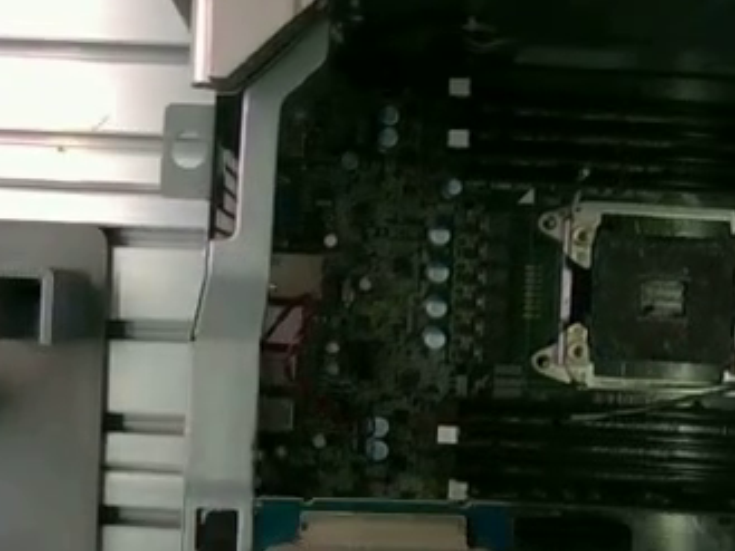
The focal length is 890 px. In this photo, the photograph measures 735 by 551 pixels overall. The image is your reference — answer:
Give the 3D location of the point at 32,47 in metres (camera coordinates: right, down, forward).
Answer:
(-0.145, -0.099, 0.377)

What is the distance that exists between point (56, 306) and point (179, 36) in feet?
0.424

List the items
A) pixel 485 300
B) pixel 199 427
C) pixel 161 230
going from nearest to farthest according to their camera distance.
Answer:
pixel 199 427
pixel 485 300
pixel 161 230

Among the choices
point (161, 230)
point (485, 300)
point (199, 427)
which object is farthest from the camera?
point (161, 230)

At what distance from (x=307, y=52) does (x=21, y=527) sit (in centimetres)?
25.2

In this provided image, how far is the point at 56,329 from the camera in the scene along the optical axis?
1.105 ft

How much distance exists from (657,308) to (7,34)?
0.297 meters

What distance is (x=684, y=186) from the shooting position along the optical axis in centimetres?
36.3

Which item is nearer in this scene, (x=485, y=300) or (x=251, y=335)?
(x=251, y=335)

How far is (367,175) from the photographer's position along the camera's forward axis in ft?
1.179

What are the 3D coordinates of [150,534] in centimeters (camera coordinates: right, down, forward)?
(-9.2, 11.0, 37.4)

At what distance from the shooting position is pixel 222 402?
20.6 centimetres

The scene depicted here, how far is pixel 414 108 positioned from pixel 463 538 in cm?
23.1

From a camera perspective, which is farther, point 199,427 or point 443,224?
point 443,224

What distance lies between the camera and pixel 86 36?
378 mm

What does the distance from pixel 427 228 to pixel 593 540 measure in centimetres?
14.2

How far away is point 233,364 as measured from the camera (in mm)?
206

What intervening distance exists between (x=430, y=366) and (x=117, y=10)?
203 mm

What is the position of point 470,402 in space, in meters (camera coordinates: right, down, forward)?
(0.041, 0.051, 0.357)

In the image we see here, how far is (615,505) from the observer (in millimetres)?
360

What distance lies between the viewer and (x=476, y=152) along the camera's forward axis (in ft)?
1.174

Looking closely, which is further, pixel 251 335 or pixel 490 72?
pixel 490 72

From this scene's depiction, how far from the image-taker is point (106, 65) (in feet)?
1.240
